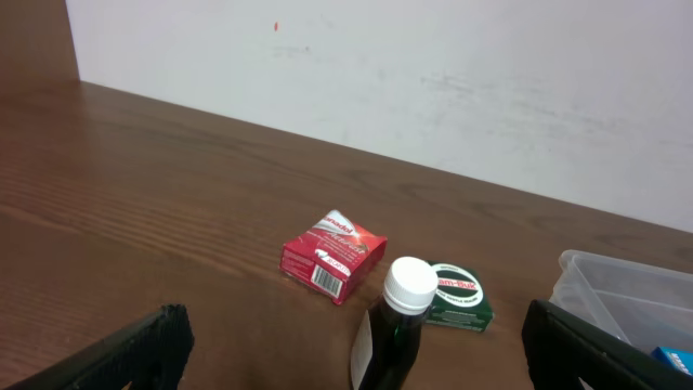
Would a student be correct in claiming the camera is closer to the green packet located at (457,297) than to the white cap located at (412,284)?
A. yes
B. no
B. no
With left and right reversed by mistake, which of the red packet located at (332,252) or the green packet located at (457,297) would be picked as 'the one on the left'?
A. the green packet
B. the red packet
A. the green packet
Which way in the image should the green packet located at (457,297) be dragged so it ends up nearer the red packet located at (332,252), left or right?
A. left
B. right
A. left
